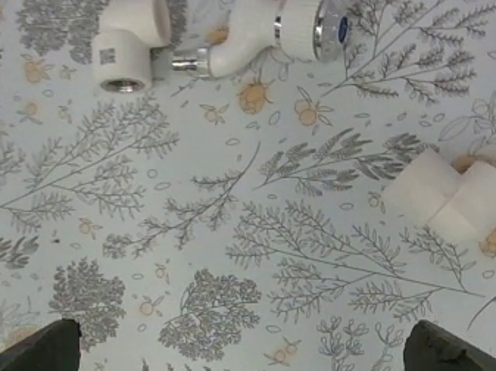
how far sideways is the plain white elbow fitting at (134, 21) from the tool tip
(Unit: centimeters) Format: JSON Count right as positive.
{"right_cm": -6.5}
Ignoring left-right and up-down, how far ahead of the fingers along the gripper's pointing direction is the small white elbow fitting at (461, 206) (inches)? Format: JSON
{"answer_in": 5.4}
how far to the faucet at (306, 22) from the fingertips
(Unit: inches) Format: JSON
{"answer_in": 9.3}
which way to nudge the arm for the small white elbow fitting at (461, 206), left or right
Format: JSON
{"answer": "right"}
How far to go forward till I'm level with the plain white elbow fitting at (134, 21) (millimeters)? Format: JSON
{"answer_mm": 263}
